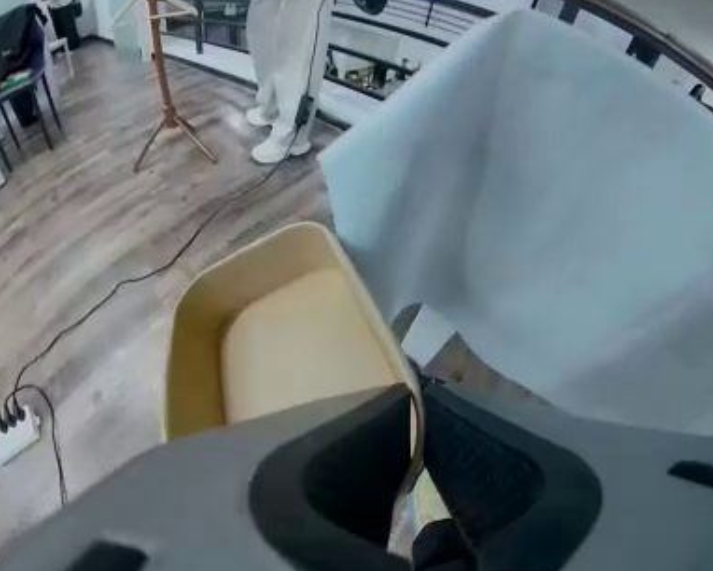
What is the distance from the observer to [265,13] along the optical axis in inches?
30.65

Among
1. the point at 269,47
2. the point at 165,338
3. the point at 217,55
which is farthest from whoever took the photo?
the point at 217,55

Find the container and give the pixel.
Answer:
(284, 342)

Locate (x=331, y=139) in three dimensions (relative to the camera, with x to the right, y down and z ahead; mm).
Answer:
(-146, -729, 1312)

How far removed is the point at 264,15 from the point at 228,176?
25.62 inches

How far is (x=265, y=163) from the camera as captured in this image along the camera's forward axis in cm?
114.8

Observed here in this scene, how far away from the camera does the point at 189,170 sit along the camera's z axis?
42.42 inches

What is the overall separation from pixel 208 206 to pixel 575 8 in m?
1.510

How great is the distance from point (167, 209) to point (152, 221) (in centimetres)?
6.9

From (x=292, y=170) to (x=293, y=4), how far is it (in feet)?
2.083

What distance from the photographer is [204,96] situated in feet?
4.844

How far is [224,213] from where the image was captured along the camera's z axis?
3.191ft

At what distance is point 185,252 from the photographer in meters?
0.868

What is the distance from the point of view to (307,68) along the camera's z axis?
84.6 centimetres

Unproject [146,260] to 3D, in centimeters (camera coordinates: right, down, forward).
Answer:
(-68.0, -6.4, 83.4)

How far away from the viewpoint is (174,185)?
1.025 meters

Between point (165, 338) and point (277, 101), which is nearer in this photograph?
point (165, 338)

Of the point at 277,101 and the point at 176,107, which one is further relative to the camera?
the point at 176,107
